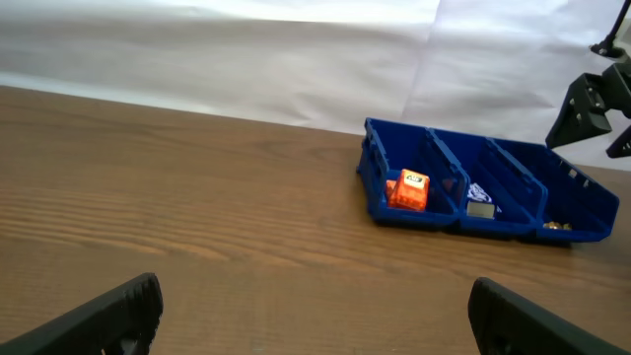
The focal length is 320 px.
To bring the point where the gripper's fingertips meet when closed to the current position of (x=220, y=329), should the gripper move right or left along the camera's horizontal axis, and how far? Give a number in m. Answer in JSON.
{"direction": "left", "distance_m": 0.071}

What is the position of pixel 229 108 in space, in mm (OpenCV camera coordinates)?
(-147, -129, 593)

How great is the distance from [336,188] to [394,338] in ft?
0.730

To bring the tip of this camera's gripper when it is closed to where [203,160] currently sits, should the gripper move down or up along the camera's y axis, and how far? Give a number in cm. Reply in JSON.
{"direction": "up", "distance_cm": 6.2}

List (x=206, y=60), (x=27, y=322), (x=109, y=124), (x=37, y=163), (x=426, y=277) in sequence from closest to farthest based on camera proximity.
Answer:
(x=27, y=322) → (x=426, y=277) → (x=37, y=163) → (x=109, y=124) → (x=206, y=60)

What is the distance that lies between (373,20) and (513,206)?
0.347 meters

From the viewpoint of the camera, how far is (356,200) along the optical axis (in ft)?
1.433

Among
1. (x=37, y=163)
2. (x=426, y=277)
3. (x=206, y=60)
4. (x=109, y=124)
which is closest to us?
(x=426, y=277)

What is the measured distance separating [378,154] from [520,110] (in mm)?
388

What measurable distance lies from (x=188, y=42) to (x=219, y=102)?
0.357 ft

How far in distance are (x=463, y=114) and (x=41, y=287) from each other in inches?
25.77

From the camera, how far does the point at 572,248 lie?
1.379 ft

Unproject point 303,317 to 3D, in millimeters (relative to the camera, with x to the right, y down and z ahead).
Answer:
(-5, 120, 276)

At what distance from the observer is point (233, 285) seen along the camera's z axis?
29.2 cm

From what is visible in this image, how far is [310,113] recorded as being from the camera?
599 millimetres

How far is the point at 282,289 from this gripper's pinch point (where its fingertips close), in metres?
0.213

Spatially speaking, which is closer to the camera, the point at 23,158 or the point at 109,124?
the point at 23,158

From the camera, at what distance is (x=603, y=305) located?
342 mm

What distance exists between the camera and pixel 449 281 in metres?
0.336

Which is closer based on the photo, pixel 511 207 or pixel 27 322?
pixel 27 322

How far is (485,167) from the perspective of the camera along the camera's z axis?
1.582 ft

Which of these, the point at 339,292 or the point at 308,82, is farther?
the point at 308,82

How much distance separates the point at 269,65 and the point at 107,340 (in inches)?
20.71

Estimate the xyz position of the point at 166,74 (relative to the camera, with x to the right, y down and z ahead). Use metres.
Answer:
(-0.249, -0.182, 0.556)

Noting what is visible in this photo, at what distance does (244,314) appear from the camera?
0.269m

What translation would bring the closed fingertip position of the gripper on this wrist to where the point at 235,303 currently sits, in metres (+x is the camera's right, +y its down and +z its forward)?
(-0.064, 0.072, 0.180)

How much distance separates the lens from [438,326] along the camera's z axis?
0.941 feet
